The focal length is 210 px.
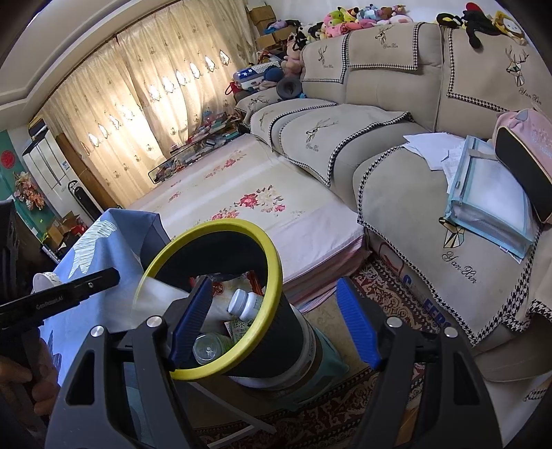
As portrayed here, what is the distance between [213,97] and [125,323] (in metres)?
2.785

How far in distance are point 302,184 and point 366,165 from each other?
524mm

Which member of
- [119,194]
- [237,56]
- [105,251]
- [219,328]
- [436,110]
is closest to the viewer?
[219,328]

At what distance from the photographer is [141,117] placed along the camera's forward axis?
2065mm

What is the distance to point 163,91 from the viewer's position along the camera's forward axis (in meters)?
1.990

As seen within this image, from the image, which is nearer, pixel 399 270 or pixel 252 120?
pixel 399 270

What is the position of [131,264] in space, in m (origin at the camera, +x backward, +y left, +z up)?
(-0.357, 0.291, -0.078)

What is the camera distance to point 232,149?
202.9cm

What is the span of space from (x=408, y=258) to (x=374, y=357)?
0.592 metres

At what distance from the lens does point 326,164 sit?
83.2 cm

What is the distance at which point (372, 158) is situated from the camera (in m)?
0.668

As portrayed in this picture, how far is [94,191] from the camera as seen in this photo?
200.3 centimetres

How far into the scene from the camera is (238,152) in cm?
188.8

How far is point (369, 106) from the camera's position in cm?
100.7

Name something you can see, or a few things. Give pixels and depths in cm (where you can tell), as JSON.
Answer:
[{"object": "white pill bottle", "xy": [247, 304], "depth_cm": 28.4}, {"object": "patterned red rug", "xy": [348, 408]}]

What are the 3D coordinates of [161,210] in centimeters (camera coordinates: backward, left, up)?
(-166.4, 98.0, 13.4)

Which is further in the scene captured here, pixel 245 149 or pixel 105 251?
pixel 245 149

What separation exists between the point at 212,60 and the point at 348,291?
2.921 m
